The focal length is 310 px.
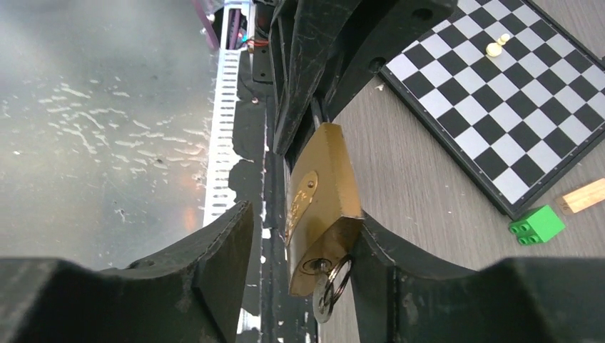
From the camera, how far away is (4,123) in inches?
14.71

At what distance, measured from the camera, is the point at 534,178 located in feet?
1.295

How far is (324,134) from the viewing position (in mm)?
130

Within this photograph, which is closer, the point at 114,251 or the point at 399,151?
the point at 114,251

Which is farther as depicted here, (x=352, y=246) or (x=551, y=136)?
(x=551, y=136)

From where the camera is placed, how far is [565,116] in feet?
1.422

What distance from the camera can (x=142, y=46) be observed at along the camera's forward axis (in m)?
0.429

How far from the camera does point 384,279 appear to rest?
0.224ft

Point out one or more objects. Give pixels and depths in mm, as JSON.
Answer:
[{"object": "key", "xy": [326, 289], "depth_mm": 127}]

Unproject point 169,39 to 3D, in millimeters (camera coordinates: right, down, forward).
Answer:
(-193, -190, 438)

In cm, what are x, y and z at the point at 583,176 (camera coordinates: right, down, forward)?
(39.0, 0.5, 42.6)

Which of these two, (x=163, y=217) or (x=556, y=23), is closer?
(x=163, y=217)

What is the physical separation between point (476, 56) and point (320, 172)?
1.472 feet

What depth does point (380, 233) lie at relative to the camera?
101 mm

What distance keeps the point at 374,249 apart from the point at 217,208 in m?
0.302

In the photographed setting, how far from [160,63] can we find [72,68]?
0.113 m

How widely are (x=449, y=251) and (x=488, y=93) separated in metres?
0.233

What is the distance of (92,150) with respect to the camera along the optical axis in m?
0.372
